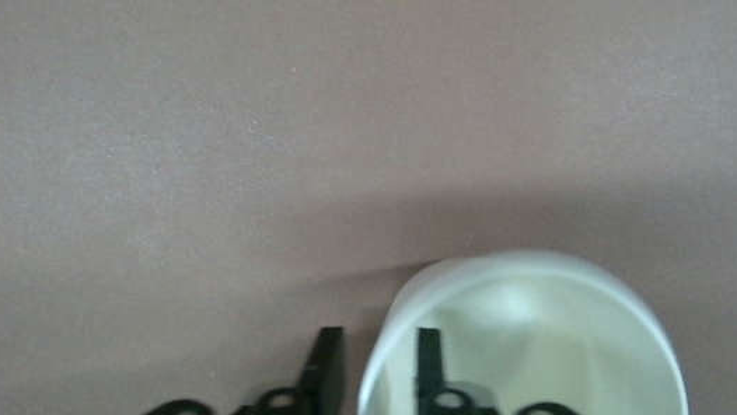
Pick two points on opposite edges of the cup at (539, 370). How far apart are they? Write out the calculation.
True span ≈ 8.2 cm
Edge pixels: (361, 385), (675, 359)
Apparent span = √((675 − 361)² + (385 − 359)²) = 315 px
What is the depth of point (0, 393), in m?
0.187
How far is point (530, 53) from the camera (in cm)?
20.8
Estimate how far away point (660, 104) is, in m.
0.213
